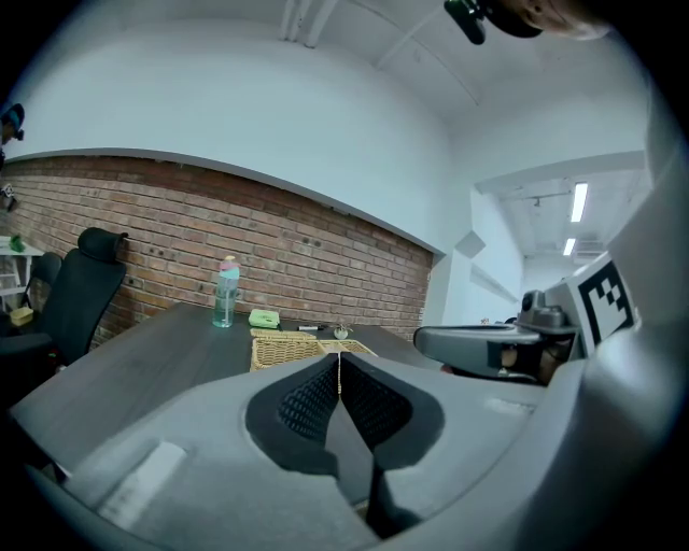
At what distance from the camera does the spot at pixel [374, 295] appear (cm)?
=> approx. 110.3 cm
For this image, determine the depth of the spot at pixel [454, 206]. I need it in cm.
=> approx. 124.0 cm
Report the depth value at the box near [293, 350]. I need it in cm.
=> approx. 40.5 cm
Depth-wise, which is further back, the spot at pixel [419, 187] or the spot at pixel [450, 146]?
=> the spot at pixel [450, 146]
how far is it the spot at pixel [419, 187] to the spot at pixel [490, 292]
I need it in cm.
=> approx. 231.3 cm
